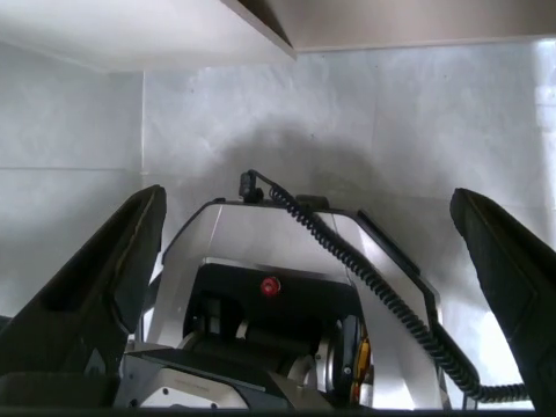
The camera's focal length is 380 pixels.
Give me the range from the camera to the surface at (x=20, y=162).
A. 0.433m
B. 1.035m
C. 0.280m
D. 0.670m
D.
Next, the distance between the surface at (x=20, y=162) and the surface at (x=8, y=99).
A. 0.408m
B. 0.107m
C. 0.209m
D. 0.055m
B.
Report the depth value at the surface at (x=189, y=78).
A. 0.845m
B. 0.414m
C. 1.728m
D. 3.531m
A.
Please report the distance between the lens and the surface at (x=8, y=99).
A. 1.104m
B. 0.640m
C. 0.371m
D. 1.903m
B.
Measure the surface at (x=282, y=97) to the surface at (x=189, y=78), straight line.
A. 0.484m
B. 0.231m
B.
